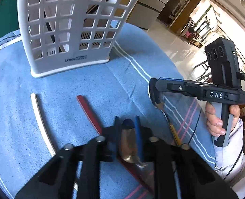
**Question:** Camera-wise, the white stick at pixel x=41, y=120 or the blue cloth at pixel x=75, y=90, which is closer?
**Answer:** the white stick

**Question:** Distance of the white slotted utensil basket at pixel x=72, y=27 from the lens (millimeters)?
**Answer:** about 83 mm

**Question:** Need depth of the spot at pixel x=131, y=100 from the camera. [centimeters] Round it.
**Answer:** about 16 cm

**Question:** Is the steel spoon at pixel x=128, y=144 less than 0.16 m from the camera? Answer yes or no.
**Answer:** yes

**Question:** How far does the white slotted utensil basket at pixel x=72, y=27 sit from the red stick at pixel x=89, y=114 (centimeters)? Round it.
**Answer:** about 10 cm

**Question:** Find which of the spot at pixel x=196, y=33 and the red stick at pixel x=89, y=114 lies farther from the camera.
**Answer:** the spot at pixel x=196, y=33

